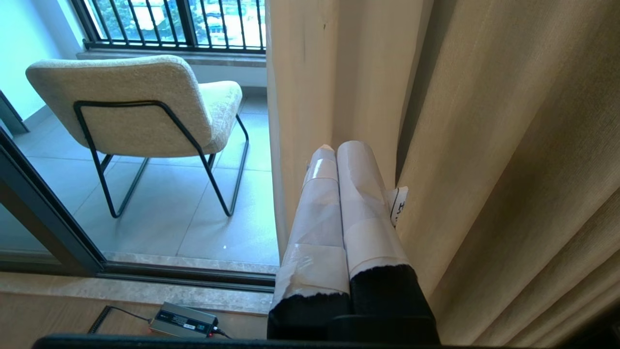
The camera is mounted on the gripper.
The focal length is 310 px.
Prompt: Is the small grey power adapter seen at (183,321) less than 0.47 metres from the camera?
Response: no

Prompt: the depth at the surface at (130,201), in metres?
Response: 1.649 metres

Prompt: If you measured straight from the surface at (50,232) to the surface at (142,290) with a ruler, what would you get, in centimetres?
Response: 39.4 centimetres

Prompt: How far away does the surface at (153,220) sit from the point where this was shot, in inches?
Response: 61.7 inches

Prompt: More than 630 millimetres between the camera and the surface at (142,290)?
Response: yes

